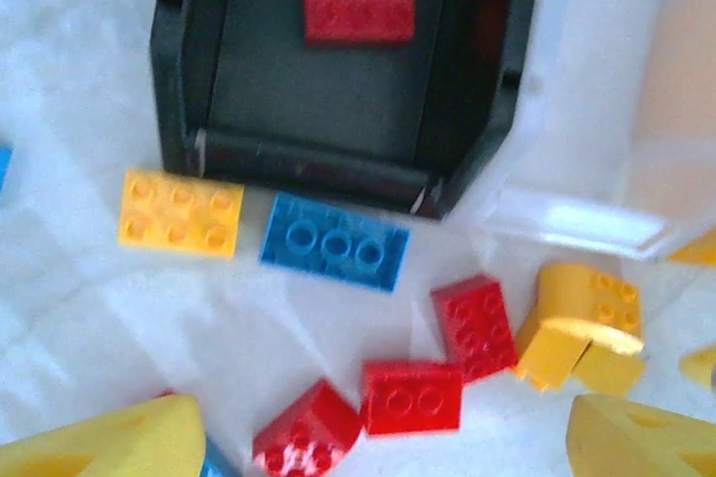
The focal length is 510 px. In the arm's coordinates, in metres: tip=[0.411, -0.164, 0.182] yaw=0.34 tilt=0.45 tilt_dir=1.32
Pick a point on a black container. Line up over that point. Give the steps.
Black container: at (182, 60)
Spot straight below the gripper: (298, 274)
Offset right in the image ≈ -0.041 m
Offset up in the image ≈ 0.082 m
Image right, in the arm's axes = (cos(yaw), sin(yaw)) = (cos(0.34), sin(0.34)) = (0.943, 0.333)
Image up, in the arm's axes = (-sin(yaw), cos(yaw)) = (-0.333, 0.943)
Move = offset right × image right + offset up × image up = -0.041 × (0.943, 0.333) + 0.082 × (-0.333, 0.943) = (-0.066, 0.064) m
Target = tip + move = (0.411, -0.164) + (-0.066, 0.064) = (0.345, -0.100) m
Distance to move = √((-0.066)² + 0.064²) = 0.092 m
Already lined up (within 0.02 m)? 0.092 ≥ 0.02, so no
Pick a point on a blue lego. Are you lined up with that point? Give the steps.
Blue lego: at (334, 242)
Spot straight below the gripper: (298, 274)
Offset right in the image ≈ 0.015 m
Offset up in the image ≈ 0.017 m
Image right, in the arm's axes = (cos(yaw), sin(yaw)) = (cos(0.34), sin(0.34)) = (0.943, 0.333)
Image up, in the arm's axes = (-sin(yaw), cos(yaw)) = (-0.333, 0.943)
Move = offset right × image right + offset up × image up = 0.015 × (0.943, 0.333) + 0.017 × (-0.333, 0.943) = (0.008, 0.021) m
Target = tip + move = (0.411, -0.164) + (0.008, 0.021) = (0.419, -0.143) m
Distance to move = √(0.008² + 0.021²) = 0.022 m
Lined up (within 0.02 m)? 0.022 ≥ 0.02, so no
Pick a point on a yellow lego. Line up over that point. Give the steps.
Yellow lego: at (180, 212)
Spot straight below the gripper: (298, 274)
Offset right in the image ≈ -0.050 m
Offset up in the image ≈ 0.032 m
Image right, in the arm's axes = (cos(yaw), sin(yaw)) = (cos(0.34), sin(0.34)) = (0.943, 0.333)
Image up, in the arm's axes = (-sin(yaw), cos(yaw)) = (-0.333, 0.943)
Move = offset right × image right + offset up × image up = -0.050 × (0.943, 0.333) + 0.032 × (-0.333, 0.943) = (-0.058, 0.014) m
Target = tip + move = (0.411, -0.164) + (-0.058, 0.014) = (0.353, -0.150) m
Distance to move = √((-0.058)² + 0.014²) = 0.060 m
Already lined up (within 0.02 m)? 0.060 ≥ 0.02, so no
